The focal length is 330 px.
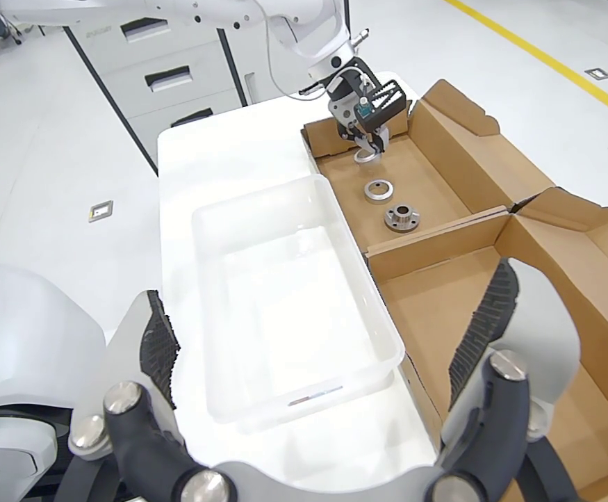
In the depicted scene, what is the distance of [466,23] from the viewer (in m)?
2.482

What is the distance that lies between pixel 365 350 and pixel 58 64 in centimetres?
380.7

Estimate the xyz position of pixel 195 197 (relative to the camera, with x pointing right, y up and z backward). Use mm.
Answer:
(-205, 98, -653)

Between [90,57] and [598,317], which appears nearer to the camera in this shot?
[598,317]

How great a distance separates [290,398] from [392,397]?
12.7 centimetres

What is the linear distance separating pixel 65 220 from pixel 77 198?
14.8 cm

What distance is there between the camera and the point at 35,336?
1.358 ft

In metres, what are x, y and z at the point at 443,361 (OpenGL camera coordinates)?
(0.166, -0.135, -0.388)

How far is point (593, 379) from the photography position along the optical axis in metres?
0.340

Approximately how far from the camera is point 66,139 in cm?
217.9

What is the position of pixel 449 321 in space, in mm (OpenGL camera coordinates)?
(186, -92, -418)

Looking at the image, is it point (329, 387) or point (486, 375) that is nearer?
point (486, 375)

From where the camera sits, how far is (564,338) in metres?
0.070

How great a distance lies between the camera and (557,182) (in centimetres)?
140.1

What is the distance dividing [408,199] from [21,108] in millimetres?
3184

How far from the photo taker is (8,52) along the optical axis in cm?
359.3

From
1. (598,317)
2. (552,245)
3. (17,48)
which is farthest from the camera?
(17,48)

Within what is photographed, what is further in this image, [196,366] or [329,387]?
[196,366]

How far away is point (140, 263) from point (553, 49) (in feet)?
9.219

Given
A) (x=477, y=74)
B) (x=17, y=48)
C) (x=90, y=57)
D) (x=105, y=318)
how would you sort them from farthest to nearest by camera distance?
1. (x=17, y=48)
2. (x=477, y=74)
3. (x=105, y=318)
4. (x=90, y=57)

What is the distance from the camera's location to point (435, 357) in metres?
0.393

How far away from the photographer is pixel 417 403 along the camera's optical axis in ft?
1.184

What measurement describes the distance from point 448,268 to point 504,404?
0.435 metres
